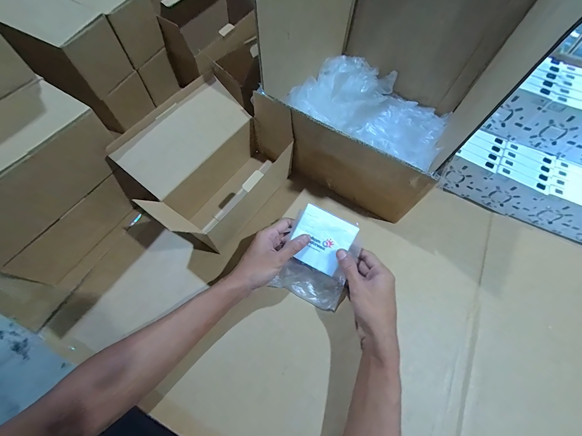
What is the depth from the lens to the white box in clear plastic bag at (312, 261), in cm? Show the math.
Edges: (338, 217), (301, 298)
Actual size parallel to the image plane ≈ 13.9 cm
Size in the image = sqrt((338 - 301)^2 + (298 - 217)^2) = 89 px
Focal length ≈ 260 px
Depth = focal length * actual size / size in the image = 260 * 13.9 / 89 = 40.6 cm
